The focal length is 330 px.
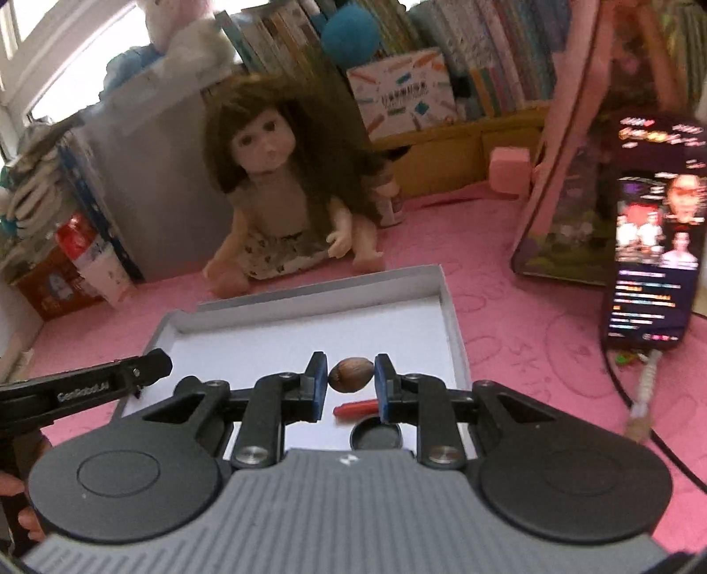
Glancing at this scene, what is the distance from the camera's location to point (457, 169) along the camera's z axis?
1.264ft

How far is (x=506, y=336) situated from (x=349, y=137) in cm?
25.4

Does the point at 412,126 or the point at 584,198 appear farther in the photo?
the point at 412,126

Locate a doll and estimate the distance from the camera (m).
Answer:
[283,208], 0.351 m

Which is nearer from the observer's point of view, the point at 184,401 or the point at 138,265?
the point at 184,401

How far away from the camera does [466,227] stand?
0.35m

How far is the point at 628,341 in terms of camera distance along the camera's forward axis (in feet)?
0.58

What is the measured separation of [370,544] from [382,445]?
0.17 m

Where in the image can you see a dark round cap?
[376, 437]

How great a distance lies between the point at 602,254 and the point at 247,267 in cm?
37.6

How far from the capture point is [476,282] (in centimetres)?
28.6

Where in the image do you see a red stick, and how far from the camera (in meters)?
[356,409], 0.215 meters

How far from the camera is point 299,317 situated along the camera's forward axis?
312mm

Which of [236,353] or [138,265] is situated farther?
[138,265]

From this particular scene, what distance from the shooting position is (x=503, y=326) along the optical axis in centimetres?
24.1

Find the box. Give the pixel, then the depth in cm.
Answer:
(452, 318), 22.7 cm

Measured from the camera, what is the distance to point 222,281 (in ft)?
1.20

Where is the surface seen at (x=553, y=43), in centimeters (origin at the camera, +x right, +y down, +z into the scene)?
(27.7, -32.6, 29.3)

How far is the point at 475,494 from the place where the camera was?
46 mm

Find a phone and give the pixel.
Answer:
(650,247)

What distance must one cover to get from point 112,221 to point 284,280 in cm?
34.3

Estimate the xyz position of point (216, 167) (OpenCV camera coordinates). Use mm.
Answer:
(-146, -126, 324)
